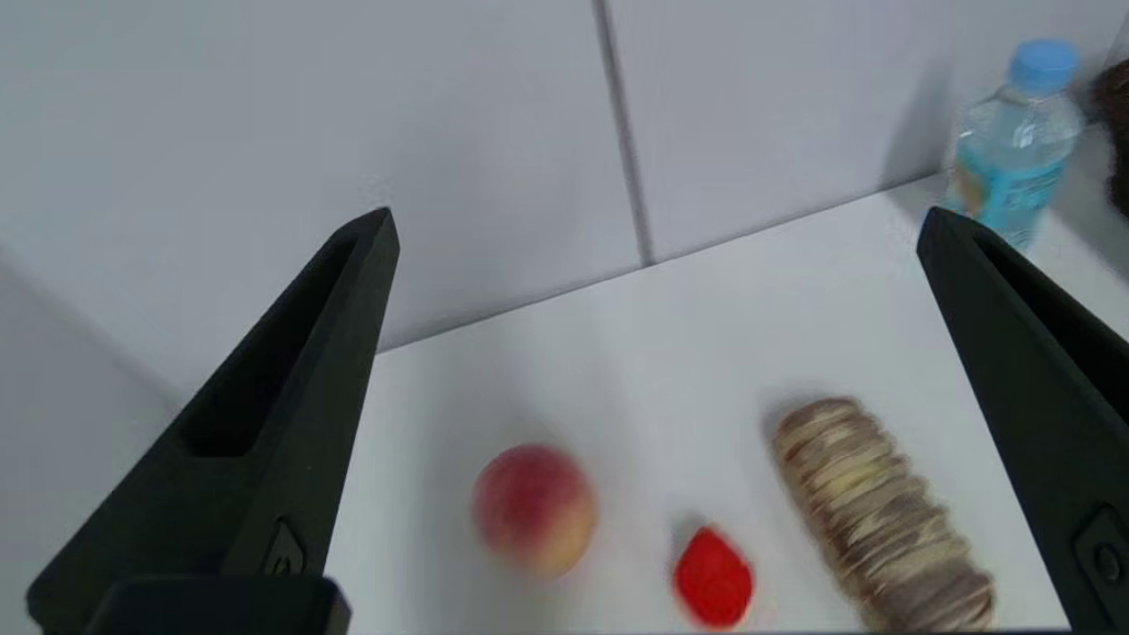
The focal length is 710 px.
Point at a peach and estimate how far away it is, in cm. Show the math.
Location: (533, 497)
Edges: (474, 487), (593, 527)
Span in the image = √((593 - 474)² + (527 - 487)²) = 126 px
Actual span ≈ 7.4 cm
Depth = focal length · actual span / span in the image = 710 · 7.4 / 126 = 41.7 cm
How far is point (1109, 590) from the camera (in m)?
0.08
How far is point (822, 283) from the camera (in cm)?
55.0
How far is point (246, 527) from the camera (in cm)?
6.7
